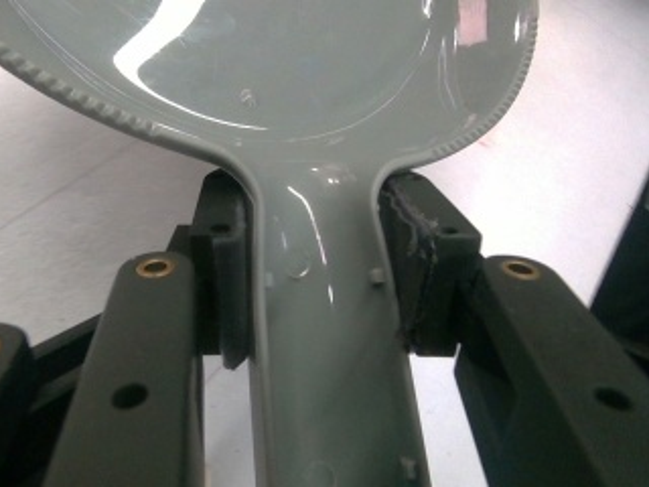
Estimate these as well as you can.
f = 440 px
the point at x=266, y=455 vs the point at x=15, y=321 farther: the point at x=15, y=321
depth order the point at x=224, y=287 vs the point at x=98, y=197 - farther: the point at x=98, y=197
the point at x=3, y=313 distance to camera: 13.4 centimeters
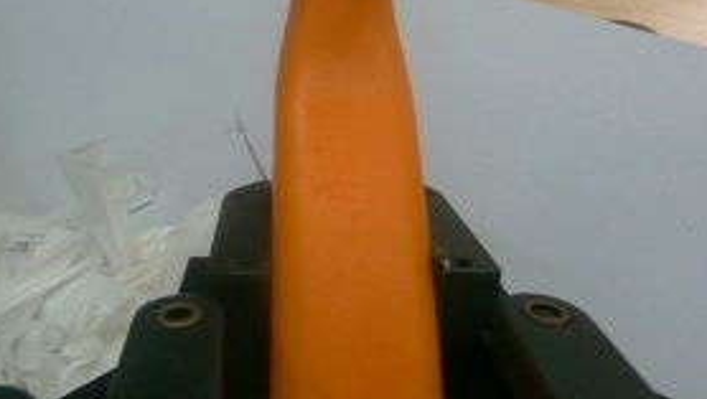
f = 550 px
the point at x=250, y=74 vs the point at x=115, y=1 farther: the point at x=115, y=1
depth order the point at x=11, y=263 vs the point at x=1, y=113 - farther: the point at x=1, y=113
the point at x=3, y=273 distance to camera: 16.5 centimeters
